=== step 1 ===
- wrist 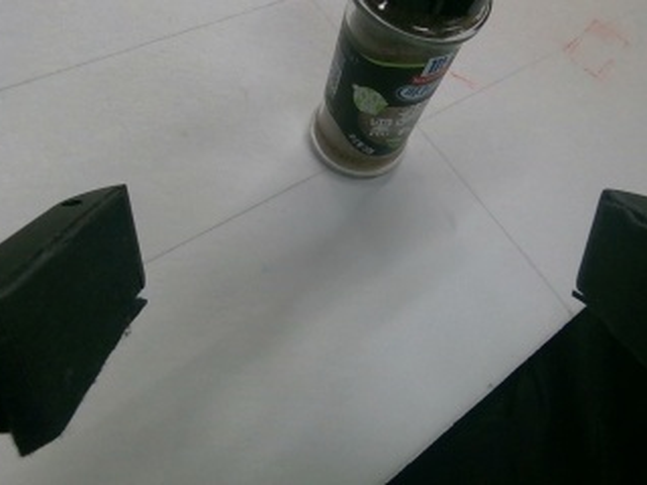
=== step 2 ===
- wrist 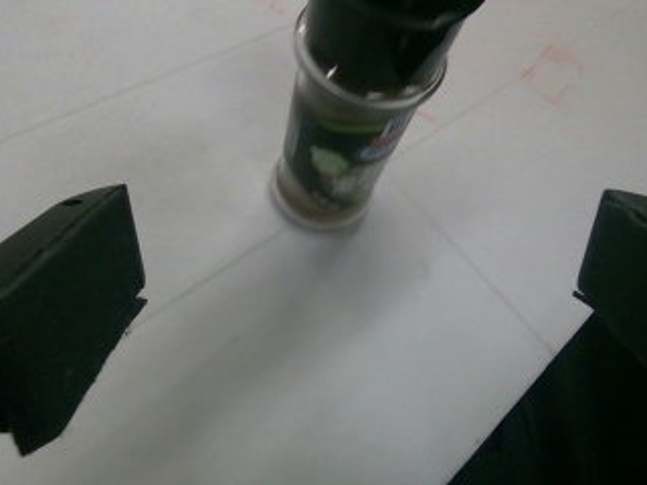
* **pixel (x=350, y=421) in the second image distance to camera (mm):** 149
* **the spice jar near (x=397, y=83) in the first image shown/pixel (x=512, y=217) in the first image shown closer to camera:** spice jar near (x=397, y=83) in the first image shown
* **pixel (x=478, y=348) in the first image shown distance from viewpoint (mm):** 165
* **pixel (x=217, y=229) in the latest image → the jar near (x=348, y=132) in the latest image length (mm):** 73
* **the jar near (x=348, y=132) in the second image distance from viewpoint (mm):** 123
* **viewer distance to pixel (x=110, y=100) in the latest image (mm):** 188
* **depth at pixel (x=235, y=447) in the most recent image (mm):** 139
